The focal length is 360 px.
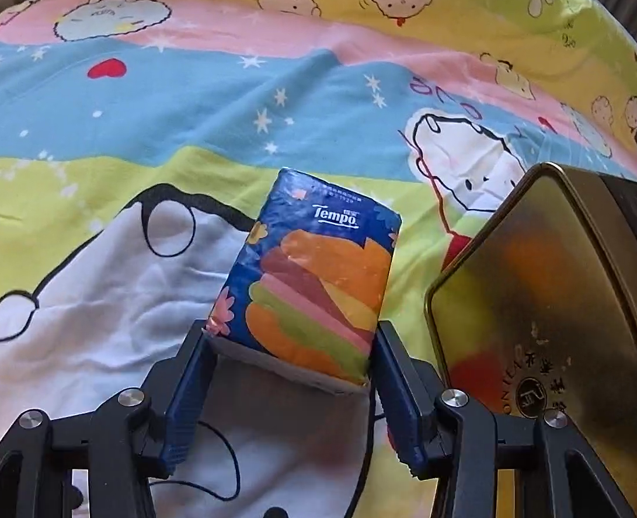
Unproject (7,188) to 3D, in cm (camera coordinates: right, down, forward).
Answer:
(-13.6, -2.9, 11.2)

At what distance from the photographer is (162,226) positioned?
12.6cm

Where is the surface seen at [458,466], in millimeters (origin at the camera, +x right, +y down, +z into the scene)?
(28, 42, 60)

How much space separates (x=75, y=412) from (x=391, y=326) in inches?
4.16

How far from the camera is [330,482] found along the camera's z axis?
0.10 metres

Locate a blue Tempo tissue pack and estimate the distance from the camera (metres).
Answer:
[318, 284], 0.109 metres

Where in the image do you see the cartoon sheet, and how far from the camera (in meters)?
(192, 123), 0.161 meters

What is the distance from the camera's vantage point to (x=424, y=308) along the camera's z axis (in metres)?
0.15

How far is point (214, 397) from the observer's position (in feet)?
0.35

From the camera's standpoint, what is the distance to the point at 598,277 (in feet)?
0.23

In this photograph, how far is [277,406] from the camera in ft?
0.37

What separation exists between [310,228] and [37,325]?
0.10 meters

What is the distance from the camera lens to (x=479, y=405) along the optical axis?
0.08 m

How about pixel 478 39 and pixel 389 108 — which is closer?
pixel 389 108

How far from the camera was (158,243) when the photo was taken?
12.3 centimetres

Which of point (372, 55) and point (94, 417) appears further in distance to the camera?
point (372, 55)

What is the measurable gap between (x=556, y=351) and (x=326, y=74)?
21.1 centimetres

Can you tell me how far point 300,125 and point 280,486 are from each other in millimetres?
170

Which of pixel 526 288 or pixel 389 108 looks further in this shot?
pixel 389 108
